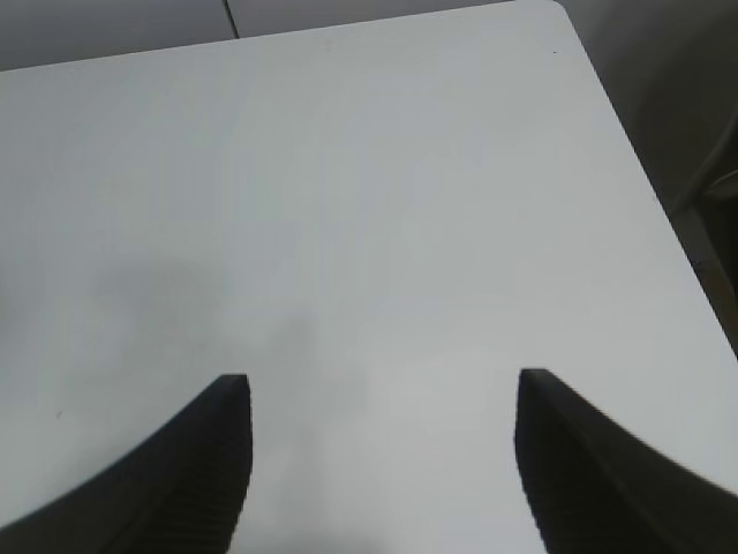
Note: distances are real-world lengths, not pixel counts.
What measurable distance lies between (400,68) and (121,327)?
371 mm

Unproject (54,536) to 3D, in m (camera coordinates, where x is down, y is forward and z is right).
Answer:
(0.031, 0.065, -0.035)

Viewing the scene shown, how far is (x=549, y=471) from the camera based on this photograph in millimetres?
101

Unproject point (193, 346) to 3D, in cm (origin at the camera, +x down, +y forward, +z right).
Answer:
(6.5, 42.1, -12.8)

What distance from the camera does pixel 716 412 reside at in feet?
1.236

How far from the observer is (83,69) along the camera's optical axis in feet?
2.040

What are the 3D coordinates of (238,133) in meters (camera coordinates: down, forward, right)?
(-0.118, 0.553, -0.125)

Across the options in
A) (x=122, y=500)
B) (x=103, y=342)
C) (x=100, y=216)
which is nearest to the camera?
(x=122, y=500)

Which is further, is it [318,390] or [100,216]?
[100,216]

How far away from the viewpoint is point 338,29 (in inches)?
25.46

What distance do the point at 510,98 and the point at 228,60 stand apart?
0.979ft

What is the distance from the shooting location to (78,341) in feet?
1.404

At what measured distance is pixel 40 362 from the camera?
418 millimetres

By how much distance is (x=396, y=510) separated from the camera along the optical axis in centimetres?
35.0

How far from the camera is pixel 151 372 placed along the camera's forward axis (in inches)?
16.17

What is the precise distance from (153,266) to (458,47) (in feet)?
1.262

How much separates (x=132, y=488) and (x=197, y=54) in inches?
24.68

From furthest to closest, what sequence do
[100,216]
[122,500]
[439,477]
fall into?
[100,216], [439,477], [122,500]

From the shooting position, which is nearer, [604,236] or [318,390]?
[318,390]

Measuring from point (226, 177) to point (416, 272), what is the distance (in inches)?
7.82

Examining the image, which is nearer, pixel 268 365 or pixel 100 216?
pixel 268 365

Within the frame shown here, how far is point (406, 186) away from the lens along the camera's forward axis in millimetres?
505

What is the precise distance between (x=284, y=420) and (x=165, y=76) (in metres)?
0.404
